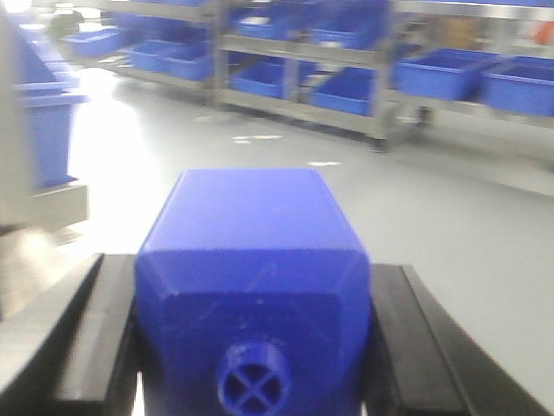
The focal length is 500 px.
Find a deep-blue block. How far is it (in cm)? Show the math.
Position in the image: (253, 268)
Endpoints: (137, 308), (368, 308)
Apparent size = 368 - 137 = 231 px
Real size: about 4.3 cm
Distance = focal length * real size / apparent size = 500 * 4.3 / 231 = 9.3 cm
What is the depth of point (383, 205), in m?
2.584
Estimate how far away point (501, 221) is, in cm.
240.3
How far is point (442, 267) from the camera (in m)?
2.080
